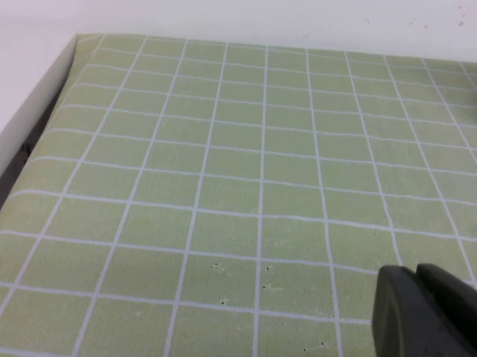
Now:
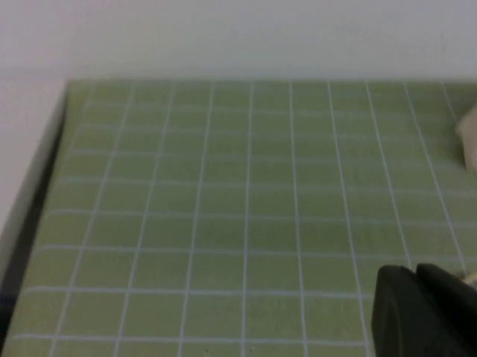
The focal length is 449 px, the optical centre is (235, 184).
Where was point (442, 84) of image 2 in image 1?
[461, 64]
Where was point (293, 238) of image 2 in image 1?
[314, 171]
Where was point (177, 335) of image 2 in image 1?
[183, 248]
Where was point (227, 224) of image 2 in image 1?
[241, 155]
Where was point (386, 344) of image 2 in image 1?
on the gripper
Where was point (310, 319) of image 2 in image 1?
[336, 243]
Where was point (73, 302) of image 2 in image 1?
[62, 209]
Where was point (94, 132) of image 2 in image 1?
[99, 71]
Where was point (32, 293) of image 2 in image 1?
[15, 198]
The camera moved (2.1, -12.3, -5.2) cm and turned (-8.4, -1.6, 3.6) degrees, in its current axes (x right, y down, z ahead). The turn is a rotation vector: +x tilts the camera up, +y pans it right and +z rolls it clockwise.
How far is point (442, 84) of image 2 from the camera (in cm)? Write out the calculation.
Same point in image 1: (461, 64)
Lens distortion: small
Without the rotation = (461, 64) rotated by (8.4, 1.6, -3.6) degrees = (479, -28)
Disparity in y = -28 - 84 = -112 px
Pixels from centre = -28 - 184 = -212 px
Depth = (focal length * move down - pixels from centre * move ahead) / disparity = (449 * (-12.3) - (-212) * (-5.2)) / (-112) = (-5522.7 - 1102.4) / (-112) = -6625.1 / (-112) = 59.2 cm
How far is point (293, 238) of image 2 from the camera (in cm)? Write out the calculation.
Same point in image 1: (314, 171)
Lens distortion: small
Without the rotation = (314, 171) rotated by (8.4, 1.6, -3.6) degrees = (325, 99)
Disparity in y = 99 - 238 = -139 px
Pixels from centre = 99 - 184 = -85 px
Depth = (focal length * move down - pixels from centre * move ahead) / disparity = (449 * (-12.3) - (-85) * (-5.2)) / (-139) = (-5522.7 - 442) / (-139) = -5964.7 / (-139) = 42.9 cm
